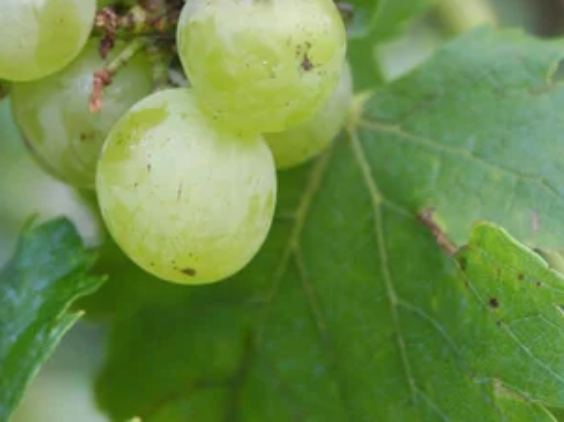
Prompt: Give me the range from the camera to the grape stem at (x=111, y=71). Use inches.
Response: It's about 7.5 inches away.

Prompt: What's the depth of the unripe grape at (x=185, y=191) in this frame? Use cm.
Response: 18.2 centimeters, roughly.

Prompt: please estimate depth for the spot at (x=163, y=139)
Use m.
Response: Maybe 0.184 meters.

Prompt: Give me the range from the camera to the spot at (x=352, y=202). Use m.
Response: Depth: 0.218 meters.

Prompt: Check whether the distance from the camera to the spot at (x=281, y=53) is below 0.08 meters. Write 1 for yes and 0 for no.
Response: 0

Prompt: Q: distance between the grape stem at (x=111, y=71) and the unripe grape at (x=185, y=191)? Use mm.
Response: That's roughly 15 millimeters.

